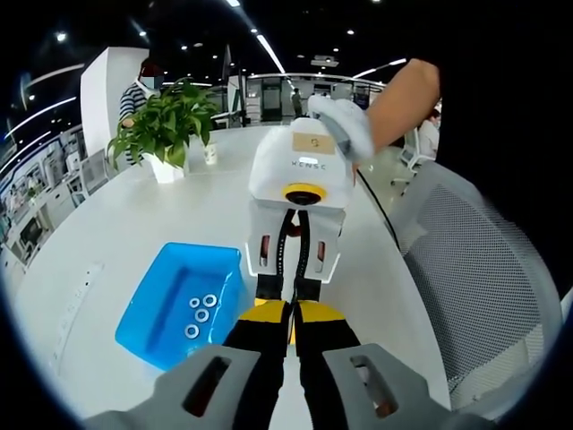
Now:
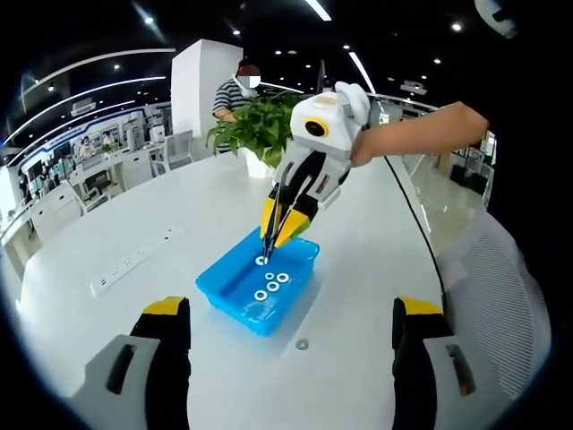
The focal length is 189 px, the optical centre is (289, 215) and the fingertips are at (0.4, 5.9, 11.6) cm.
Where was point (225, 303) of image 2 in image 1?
[156, 355]
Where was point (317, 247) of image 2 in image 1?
[238, 252]
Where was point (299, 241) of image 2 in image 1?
[216, 249]
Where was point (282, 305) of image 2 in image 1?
[217, 337]
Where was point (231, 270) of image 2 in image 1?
[152, 307]
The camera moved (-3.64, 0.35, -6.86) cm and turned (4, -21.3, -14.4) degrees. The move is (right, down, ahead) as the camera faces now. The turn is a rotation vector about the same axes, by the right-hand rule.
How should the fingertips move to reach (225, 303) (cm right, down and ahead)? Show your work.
Match in image 1: (156, 355)
Lens distortion: too large to triangulate
Depth by eye ≈ 20.4 cm
Right of the camera ≈ -7.9 cm
Down from the camera ≈ 10.8 cm
From the fingertips = (right, down, depth) - fingertips = (-7.9, 10.8, 20.4) - (0.4, 5.9, 11.6) = (-8.3, 4.9, 8.8) cm
If I closed now, would that point be between the fingertips? no
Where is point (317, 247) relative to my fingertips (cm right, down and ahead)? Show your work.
Match in image 1: (238, 252)
Lens distortion: too large to triangulate
Depth by eye ≈ 29.8 cm
Right of the camera ≈ 4.4 cm
Down from the camera ≈ 5.2 cm
From the fingertips = (right, down, depth) - fingertips = (4.4, 5.2, 29.8) - (0.4, 5.9, 11.6) = (4.0, -0.7, 18.2) cm
If I closed now, would that point be between the fingertips? no
